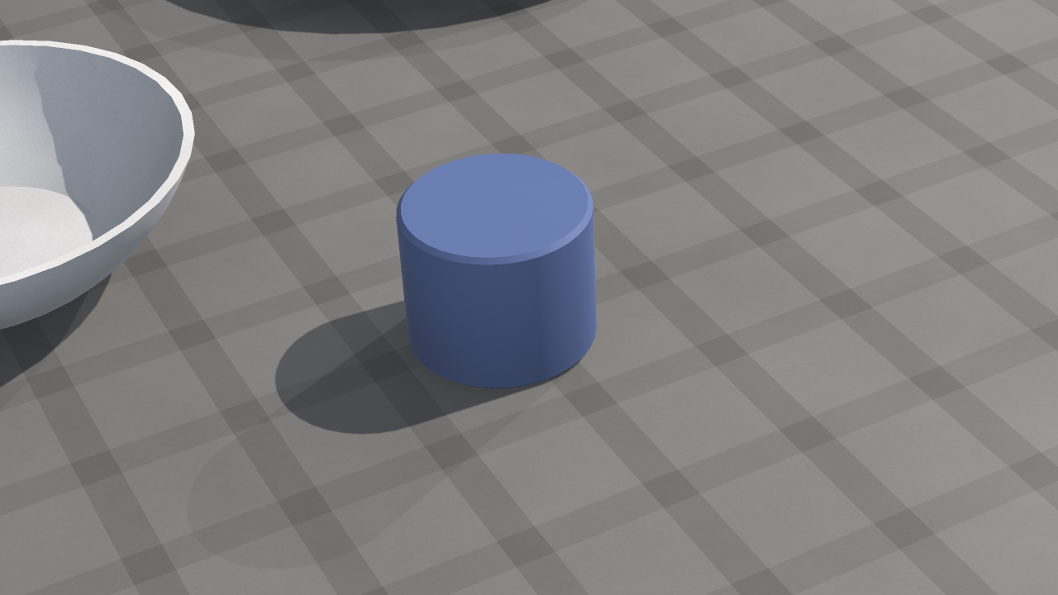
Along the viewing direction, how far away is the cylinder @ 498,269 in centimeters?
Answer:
46.6 centimeters.
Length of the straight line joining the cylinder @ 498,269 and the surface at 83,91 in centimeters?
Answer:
16.8 centimeters.
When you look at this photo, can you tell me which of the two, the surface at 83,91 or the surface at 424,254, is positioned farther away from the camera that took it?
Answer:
The surface at 83,91.
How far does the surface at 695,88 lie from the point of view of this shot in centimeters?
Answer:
60.4 centimeters.
